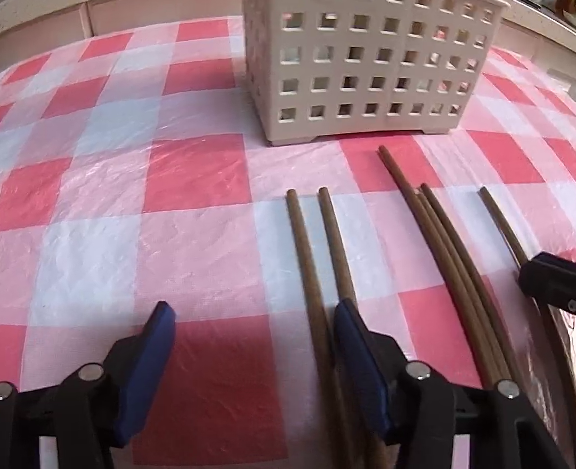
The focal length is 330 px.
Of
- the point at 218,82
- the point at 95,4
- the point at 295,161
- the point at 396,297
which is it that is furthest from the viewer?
the point at 95,4

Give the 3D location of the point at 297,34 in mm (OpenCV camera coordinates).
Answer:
(6, -91, 132)

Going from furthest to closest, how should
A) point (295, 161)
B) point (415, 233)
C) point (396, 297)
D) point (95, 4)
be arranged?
point (95, 4) > point (295, 161) > point (415, 233) > point (396, 297)

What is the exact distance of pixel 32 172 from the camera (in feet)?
0.55

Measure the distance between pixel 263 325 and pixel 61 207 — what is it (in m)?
0.13

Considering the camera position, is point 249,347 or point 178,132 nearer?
point 249,347

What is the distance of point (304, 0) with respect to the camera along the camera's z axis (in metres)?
0.12

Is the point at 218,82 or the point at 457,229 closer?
the point at 457,229

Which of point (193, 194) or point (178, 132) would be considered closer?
point (193, 194)

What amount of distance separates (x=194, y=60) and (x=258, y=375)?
0.26 m

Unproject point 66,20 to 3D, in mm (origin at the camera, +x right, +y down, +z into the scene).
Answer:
(-263, -264, 270)

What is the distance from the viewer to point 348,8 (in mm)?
125

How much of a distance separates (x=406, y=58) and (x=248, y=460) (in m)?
0.21

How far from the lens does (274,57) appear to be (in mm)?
139

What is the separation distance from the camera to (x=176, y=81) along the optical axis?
0.758 ft

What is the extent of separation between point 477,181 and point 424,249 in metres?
0.08

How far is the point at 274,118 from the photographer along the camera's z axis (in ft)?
0.56

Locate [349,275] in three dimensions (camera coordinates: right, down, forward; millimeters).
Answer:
(27, 18, 142)

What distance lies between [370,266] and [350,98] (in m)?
0.09

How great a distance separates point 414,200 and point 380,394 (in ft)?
0.39

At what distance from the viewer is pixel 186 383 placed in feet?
0.36

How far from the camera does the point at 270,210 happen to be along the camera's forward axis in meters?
0.16

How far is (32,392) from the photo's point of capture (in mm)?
62
